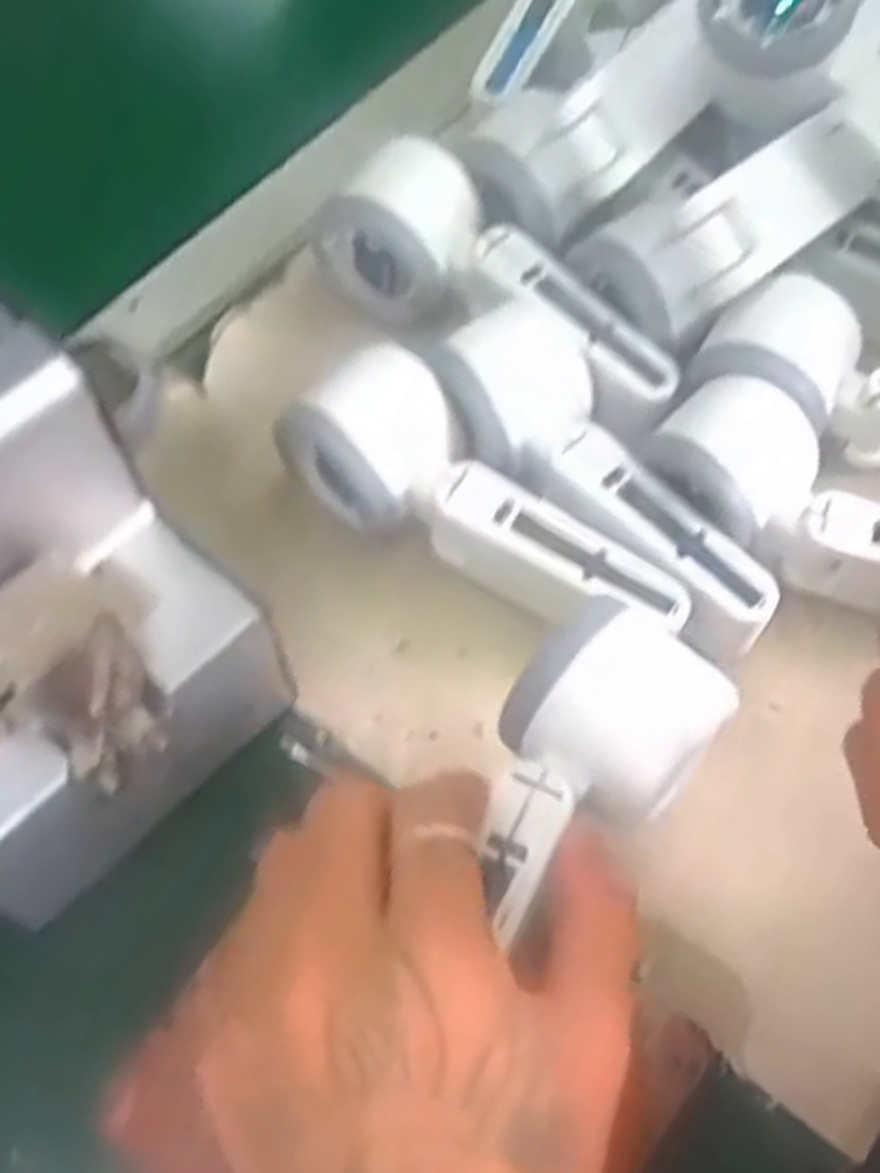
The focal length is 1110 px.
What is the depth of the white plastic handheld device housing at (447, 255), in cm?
45.7
